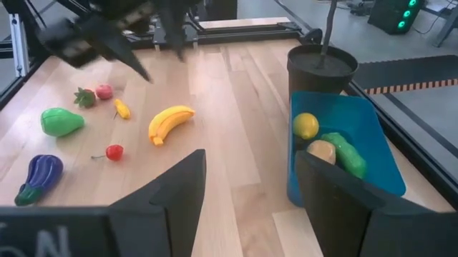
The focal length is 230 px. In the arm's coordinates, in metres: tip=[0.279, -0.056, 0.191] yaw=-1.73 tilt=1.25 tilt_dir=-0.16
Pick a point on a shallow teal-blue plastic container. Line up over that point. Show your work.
Shallow teal-blue plastic container: at (383, 165)
Going straight down, the gripper lands: below the picture
Error right in the picture ~ 0.191 m
Error up in the picture ~ 0.126 m
Picture right, in the arm's axes = (cos(yaw), sin(yaw)) = (cos(-1.73), sin(-1.73)) = (-0.159, -0.987)
Picture up, in the arm's axes = (-sin(yaw), cos(yaw)) = (0.987, -0.159)
Move = error right * picture right + error up * picture up = 0.191 * (-0.159, -0.987) + 0.126 * (0.987, -0.159) = (0.094, -0.209) m
New position = tip + move = (0.279, -0.056) + (0.094, -0.209) = (0.373, -0.265) m
Length of the move = sqrt(0.094**2 + (-0.209)**2) = 0.229 m
Lined up before moving (within 0.02 m)? 0.229 >= 0.02, so no
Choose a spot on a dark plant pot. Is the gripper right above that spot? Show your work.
Dark plant pot: at (323, 68)
Going straight down, the gripper lands: below the picture
Error right in the picture ~ 0.159 m
Error up in the picture ~ 0.312 m
Picture right, in the arm's axes = (cos(yaw), sin(yaw)) = (cos(-1.73), sin(-1.73)) = (-0.159, -0.987)
Picture up, in the arm's axes = (-sin(yaw), cos(yaw)) = (0.987, -0.159)
Move = error right * picture right + error up * picture up = 0.159 * (-0.159, -0.987) + 0.312 * (0.987, -0.159) = (0.283, -0.207) m
New position = tip + move = (0.279, -0.056) + (0.283, -0.207) = (0.562, -0.263) m
Length of the move = sqrt(0.283**2 + (-0.207)**2) = 0.351 m
Lined up (within 0.02 m)? 0.351 >= 0.02, so no
